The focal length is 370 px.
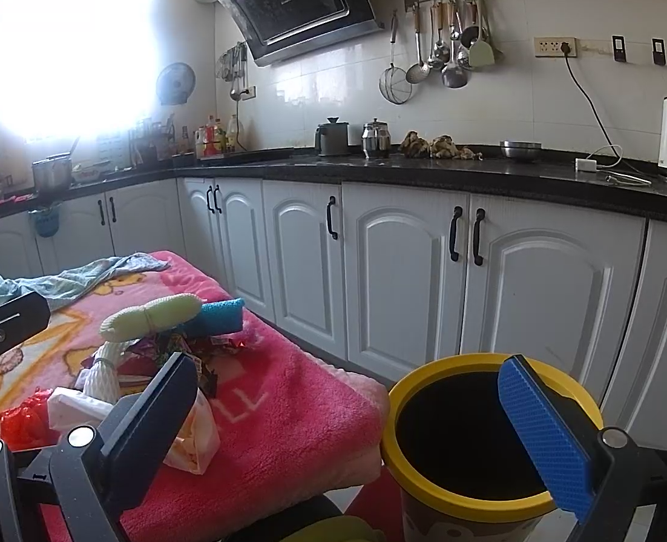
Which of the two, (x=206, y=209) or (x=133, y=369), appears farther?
(x=206, y=209)

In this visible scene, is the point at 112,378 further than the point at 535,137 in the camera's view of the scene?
No

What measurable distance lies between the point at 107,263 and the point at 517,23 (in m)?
1.48

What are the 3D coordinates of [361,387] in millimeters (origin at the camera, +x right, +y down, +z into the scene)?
(29, 128, 394)

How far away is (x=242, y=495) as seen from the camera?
25.8 centimetres

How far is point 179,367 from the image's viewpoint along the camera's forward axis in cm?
10.3

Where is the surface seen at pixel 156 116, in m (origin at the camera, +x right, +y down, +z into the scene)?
(-1.209, -1.026, 2.152)

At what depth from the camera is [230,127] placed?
2209 millimetres

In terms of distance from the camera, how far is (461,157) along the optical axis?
1168 mm

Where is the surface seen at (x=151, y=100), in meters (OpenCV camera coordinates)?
(-1.244, -1.131, 2.095)

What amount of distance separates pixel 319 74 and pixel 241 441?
71.08 inches

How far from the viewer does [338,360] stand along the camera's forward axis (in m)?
1.30

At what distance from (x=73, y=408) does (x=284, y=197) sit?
105.7 cm

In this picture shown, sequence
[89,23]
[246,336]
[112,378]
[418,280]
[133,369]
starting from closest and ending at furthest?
[112,378] < [133,369] < [246,336] < [418,280] < [89,23]

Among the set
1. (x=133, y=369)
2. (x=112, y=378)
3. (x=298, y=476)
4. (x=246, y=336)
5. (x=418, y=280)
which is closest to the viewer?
(x=298, y=476)

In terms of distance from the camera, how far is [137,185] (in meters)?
1.73

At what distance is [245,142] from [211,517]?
93.40 inches

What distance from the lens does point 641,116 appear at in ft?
2.58

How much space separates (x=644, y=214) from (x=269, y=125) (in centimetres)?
200.7

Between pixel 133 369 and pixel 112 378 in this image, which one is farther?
pixel 133 369

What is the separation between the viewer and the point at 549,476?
7.1 cm

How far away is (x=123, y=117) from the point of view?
6.539ft

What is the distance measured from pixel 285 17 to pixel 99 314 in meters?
1.67
